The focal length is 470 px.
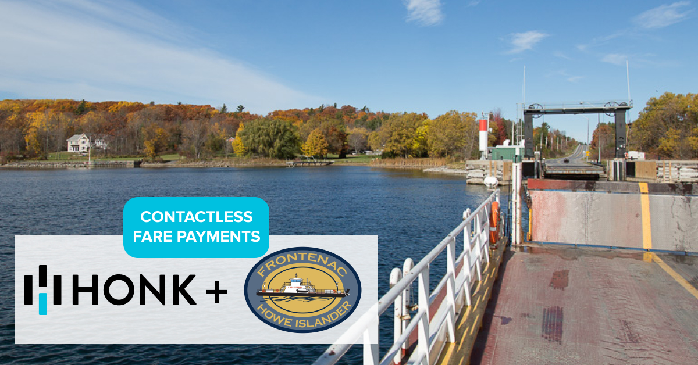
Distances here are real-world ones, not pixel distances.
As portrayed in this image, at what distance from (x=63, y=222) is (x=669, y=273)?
27064 mm

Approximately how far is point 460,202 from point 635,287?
28.0 m

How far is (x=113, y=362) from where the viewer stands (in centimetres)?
859

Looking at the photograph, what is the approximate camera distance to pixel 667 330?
17.1ft

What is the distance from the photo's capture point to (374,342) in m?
2.63

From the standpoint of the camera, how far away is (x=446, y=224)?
24.0 metres

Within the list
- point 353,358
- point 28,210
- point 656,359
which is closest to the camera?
point 656,359

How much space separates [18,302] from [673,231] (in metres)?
14.5

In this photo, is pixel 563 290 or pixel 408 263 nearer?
pixel 408 263

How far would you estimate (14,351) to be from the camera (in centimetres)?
901

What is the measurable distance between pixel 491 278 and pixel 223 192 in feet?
134

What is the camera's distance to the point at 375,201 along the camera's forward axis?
35344 millimetres

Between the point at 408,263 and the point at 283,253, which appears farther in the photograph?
the point at 283,253

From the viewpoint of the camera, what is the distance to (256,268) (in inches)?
562

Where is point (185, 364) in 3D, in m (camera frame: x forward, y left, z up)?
(8.44, 2.91, -3.25)

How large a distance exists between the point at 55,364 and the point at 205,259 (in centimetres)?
689

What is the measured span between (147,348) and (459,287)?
648cm

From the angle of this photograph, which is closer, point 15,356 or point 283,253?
point 15,356

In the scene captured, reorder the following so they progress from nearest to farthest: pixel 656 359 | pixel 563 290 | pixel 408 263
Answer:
pixel 408 263, pixel 656 359, pixel 563 290

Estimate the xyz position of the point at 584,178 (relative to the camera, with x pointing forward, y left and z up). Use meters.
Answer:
(48.22, -23.95, 0.38)

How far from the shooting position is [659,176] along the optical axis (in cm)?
4303

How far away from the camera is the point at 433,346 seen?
15.0 ft

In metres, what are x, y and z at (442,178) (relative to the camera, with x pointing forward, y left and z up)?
(65.38, -12.97, 0.60)
